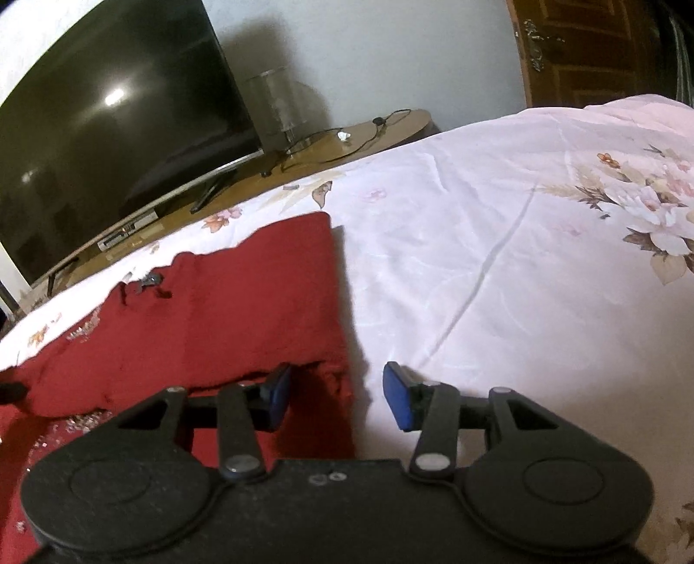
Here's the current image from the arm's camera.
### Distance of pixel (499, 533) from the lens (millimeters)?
36 mm

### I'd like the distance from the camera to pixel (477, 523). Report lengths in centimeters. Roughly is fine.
4 cm

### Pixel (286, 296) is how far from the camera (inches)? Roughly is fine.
9 in

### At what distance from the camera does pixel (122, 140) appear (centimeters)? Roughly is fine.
69 cm

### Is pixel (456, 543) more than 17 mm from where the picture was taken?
Yes

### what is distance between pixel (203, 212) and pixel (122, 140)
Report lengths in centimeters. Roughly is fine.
37 cm

